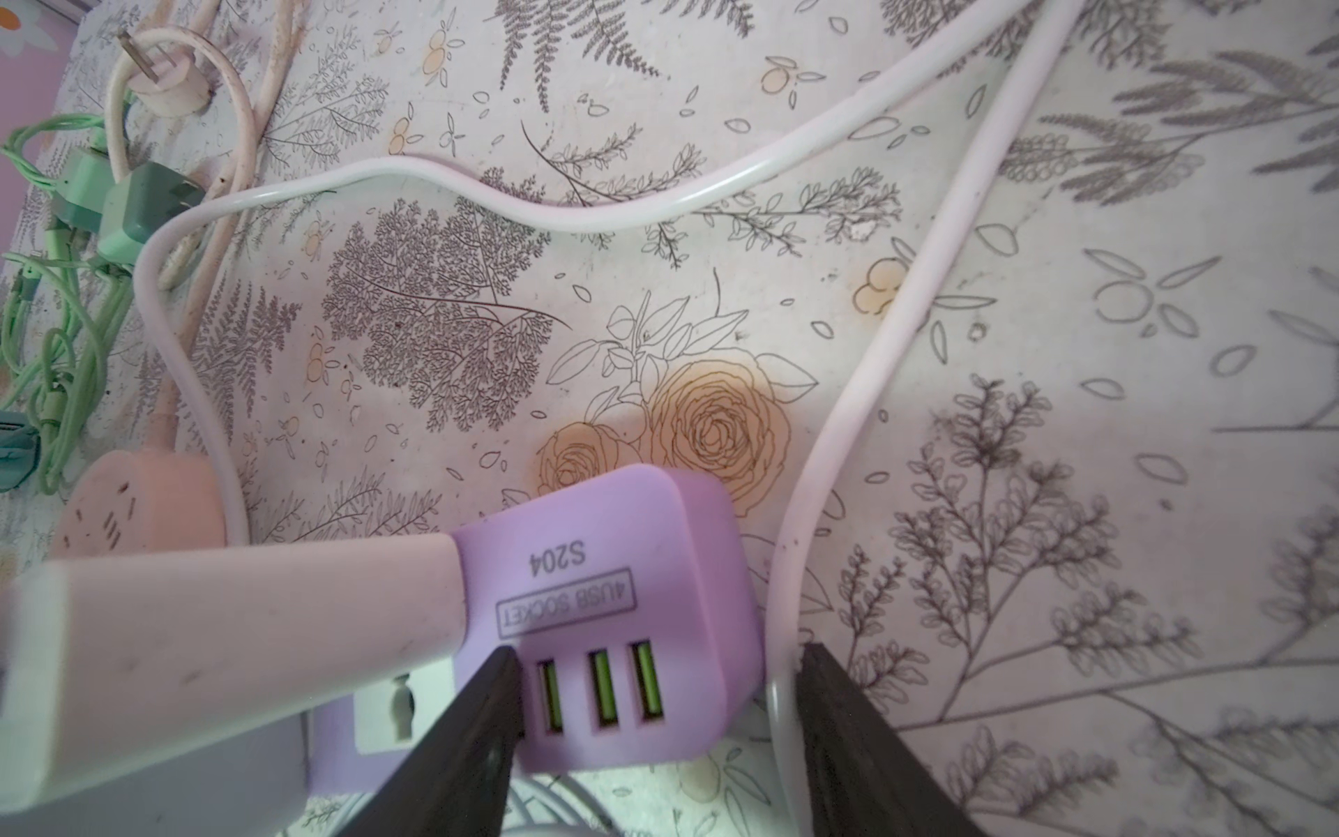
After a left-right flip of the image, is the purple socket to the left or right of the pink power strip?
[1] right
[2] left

2

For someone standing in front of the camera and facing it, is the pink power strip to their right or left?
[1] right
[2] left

1

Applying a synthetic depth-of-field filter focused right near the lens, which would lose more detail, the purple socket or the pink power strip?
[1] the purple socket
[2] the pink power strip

2

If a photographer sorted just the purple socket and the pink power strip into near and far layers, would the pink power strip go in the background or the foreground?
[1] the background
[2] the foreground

1

